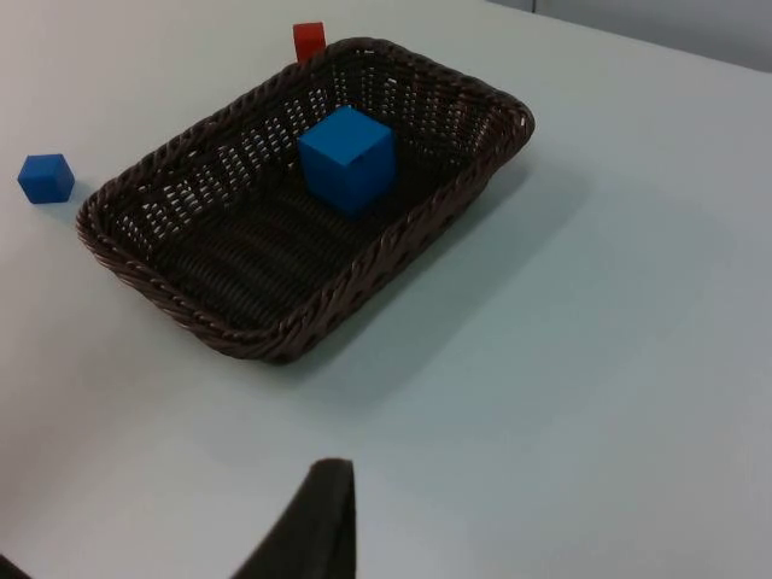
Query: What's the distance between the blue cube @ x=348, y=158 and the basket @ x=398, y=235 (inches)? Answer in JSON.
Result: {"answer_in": 3.2}
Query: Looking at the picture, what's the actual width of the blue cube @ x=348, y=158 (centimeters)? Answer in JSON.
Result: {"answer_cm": 7.8}
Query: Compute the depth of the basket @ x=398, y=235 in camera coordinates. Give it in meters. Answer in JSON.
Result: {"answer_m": 0.459}
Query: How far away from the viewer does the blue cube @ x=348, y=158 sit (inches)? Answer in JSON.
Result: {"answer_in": 19.9}
